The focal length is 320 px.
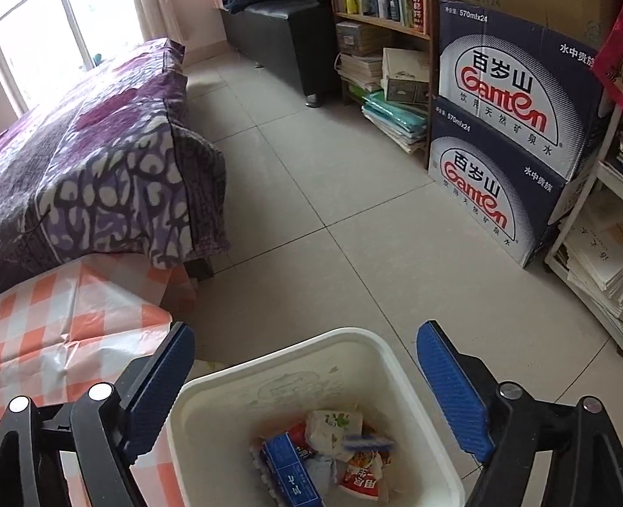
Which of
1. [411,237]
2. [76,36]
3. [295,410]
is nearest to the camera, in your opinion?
[295,410]

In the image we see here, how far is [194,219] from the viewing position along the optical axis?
507 mm

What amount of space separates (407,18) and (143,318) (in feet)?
2.706

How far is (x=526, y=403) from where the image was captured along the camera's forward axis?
64mm

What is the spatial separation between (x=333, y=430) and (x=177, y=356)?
1.300 ft

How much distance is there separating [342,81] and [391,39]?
25.7 cm

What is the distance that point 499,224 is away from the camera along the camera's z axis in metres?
0.606

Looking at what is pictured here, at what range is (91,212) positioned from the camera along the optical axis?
42.9 centimetres

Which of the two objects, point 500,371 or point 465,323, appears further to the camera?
point 465,323

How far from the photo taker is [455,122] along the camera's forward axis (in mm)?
601

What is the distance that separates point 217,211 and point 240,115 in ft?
2.625

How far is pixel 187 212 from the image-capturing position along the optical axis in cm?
49.6

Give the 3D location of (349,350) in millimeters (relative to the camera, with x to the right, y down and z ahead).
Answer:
(37, 96, 307)

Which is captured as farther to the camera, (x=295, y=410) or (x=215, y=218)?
(x=215, y=218)

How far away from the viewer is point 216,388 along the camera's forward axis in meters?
0.282

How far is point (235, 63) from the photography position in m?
1.706

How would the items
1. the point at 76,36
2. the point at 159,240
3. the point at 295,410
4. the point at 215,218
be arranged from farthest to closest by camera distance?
the point at 76,36
the point at 215,218
the point at 159,240
the point at 295,410

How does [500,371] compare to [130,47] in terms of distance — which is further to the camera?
[130,47]

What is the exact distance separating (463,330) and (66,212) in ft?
2.393

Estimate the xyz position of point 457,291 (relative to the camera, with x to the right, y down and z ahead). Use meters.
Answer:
(0.289, 0.077, 0.585)

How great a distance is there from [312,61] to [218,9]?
1.483 metres

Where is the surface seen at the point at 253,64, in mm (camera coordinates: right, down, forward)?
(-335, -1092, 1611)

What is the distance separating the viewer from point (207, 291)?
67.1cm
